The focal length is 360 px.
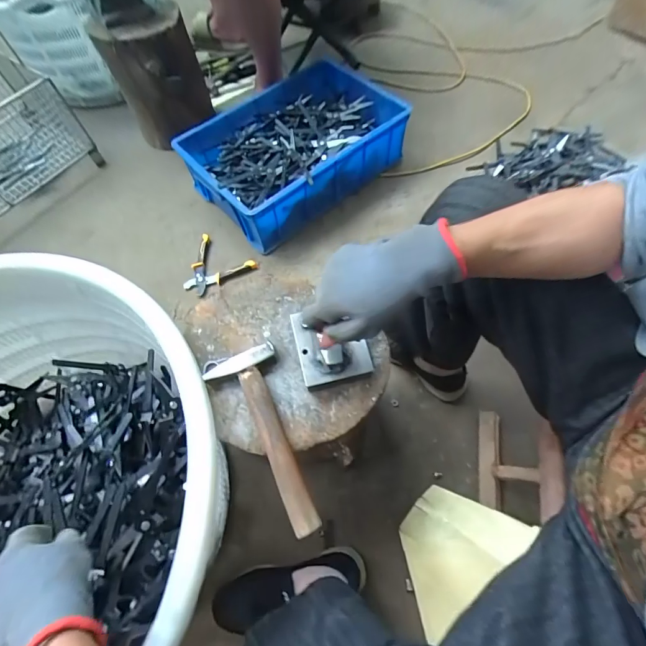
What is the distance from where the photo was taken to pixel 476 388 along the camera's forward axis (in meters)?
0.724

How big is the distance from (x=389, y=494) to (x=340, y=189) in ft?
2.374

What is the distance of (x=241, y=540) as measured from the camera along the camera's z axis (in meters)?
0.655

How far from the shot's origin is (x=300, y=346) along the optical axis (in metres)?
0.431

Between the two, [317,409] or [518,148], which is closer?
[317,409]

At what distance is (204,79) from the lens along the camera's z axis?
3.700 feet

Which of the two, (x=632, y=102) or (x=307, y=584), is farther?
(x=632, y=102)

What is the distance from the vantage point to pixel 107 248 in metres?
0.923

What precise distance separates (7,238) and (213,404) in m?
1.013

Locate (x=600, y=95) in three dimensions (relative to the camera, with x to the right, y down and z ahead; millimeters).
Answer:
(870, -714, 1136)

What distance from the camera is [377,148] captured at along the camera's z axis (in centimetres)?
92.4

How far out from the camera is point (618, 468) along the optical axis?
0.255 m

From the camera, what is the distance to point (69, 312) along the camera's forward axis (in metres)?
0.598

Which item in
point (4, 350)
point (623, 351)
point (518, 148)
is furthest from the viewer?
point (518, 148)

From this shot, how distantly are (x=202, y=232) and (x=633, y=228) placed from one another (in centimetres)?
89.8

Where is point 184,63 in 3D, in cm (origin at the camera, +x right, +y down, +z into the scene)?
(-35.2, -66.3, 92.4)

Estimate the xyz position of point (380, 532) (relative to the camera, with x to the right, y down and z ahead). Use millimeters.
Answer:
(101, 369, 640)

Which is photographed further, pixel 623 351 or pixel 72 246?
pixel 72 246

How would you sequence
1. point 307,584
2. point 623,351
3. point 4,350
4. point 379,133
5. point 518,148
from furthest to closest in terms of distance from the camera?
point 518,148 > point 379,133 > point 4,350 > point 307,584 > point 623,351

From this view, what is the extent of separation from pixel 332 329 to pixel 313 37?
1188 millimetres

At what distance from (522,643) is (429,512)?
1.269 feet

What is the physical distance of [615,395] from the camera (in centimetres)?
38.3

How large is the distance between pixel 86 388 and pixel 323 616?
0.564 m
